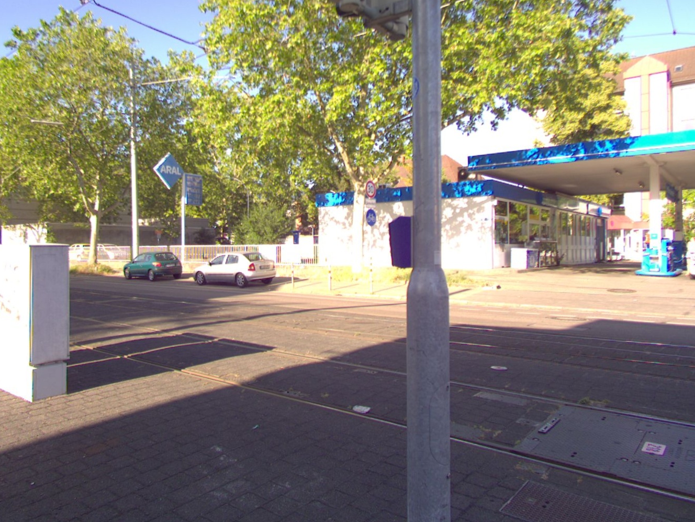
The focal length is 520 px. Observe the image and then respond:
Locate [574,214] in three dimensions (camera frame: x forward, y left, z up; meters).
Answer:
(35.43, -14.45, 2.94)

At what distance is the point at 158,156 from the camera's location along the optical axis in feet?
105

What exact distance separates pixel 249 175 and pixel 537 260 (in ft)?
116

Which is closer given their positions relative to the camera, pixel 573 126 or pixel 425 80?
pixel 425 80

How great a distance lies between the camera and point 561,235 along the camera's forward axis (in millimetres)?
32936

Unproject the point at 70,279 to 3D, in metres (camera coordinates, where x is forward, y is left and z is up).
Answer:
(4.75, 2.66, -0.18)

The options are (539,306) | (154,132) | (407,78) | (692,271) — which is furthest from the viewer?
(154,132)

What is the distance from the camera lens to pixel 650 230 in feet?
166

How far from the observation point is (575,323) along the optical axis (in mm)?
10274

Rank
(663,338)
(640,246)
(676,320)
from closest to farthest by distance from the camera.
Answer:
(663,338), (676,320), (640,246)

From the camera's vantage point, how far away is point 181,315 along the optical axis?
1065 cm

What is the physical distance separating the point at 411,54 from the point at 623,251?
55.1 metres

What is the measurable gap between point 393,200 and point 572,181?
983 cm

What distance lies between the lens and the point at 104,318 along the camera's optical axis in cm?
994

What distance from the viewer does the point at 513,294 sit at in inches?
659

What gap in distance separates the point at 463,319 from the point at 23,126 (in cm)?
2666

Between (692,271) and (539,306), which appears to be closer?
(539,306)

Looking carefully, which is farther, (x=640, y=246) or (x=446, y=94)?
(x=640, y=246)

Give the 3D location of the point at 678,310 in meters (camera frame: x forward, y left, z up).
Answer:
(13.37, -7.73, -1.10)

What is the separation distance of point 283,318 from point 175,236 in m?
42.8

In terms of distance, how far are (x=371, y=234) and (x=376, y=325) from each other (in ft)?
59.3

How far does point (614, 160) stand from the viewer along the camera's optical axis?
22008mm

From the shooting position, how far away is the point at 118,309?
37.9 feet
